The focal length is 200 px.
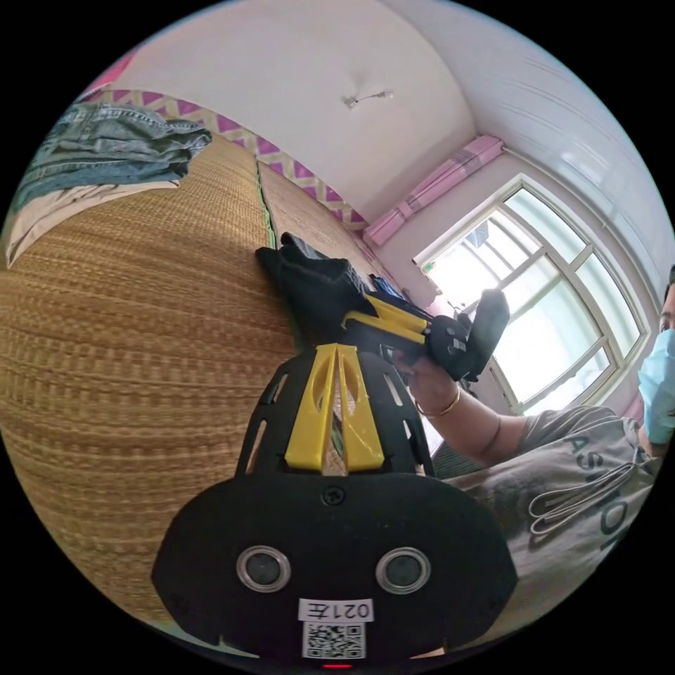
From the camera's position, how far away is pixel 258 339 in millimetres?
263

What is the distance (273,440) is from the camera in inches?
2.66

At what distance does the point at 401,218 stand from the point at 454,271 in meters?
0.936

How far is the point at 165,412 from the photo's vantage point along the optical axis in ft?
0.413

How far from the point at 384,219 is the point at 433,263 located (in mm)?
817

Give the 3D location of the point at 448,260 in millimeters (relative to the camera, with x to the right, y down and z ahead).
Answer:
(1297, -993, 2010)

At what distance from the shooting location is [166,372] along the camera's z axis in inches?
5.70

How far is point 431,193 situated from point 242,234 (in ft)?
8.453

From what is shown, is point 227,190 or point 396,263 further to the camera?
point 396,263

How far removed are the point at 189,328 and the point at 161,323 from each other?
34 mm

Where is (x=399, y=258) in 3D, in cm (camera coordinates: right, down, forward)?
(75.4, -105.7, 223.2)

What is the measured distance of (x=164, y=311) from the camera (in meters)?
0.172

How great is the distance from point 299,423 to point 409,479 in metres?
0.045

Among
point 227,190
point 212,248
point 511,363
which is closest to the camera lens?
point 212,248

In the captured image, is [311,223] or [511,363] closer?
[311,223]

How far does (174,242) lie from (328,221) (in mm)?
1526

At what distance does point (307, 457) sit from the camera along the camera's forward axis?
0.063 meters

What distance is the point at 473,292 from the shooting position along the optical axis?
1.834m

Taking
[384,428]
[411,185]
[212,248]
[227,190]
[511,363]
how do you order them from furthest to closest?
[411,185]
[511,363]
[227,190]
[212,248]
[384,428]

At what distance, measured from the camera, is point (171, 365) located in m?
0.153

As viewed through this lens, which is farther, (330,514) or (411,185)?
(411,185)

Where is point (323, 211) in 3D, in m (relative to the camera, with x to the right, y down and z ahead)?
(-0.143, -1.252, 1.627)

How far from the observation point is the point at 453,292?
197.6 cm
